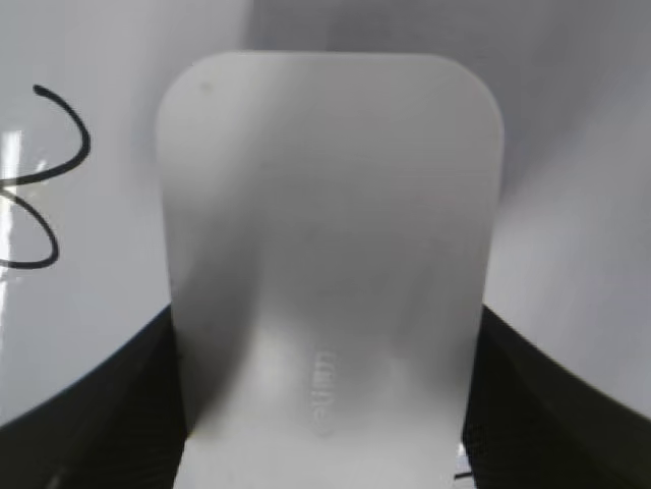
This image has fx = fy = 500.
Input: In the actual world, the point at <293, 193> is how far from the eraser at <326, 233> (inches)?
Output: 0.4 in.
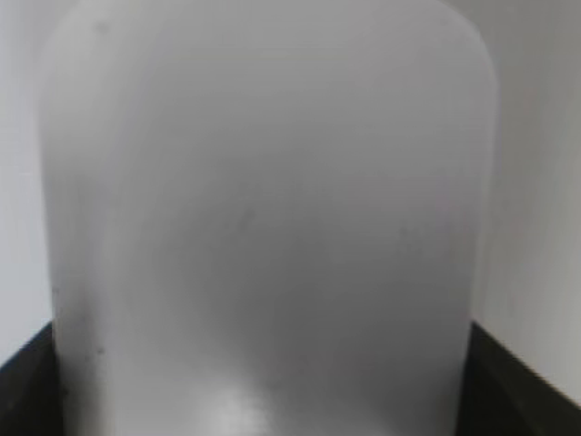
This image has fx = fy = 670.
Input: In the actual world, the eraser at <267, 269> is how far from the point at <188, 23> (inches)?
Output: 1.4 in.
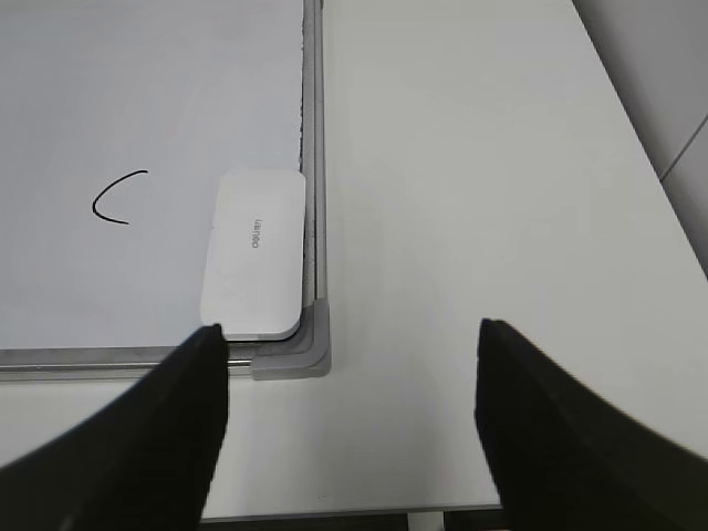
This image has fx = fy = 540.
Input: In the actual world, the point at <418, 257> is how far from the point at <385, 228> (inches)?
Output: 1.4 in.
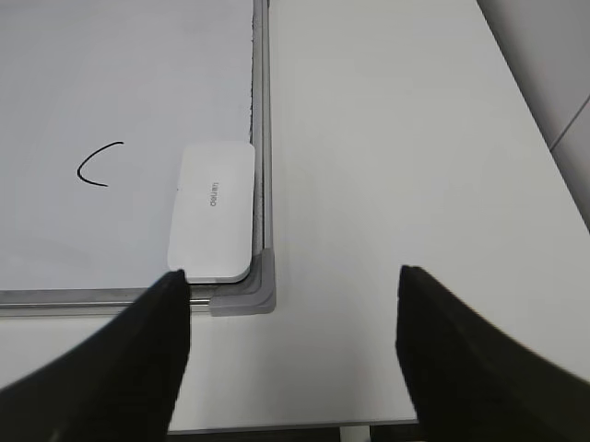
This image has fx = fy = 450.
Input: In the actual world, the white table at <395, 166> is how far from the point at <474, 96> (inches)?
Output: 5.6 in.
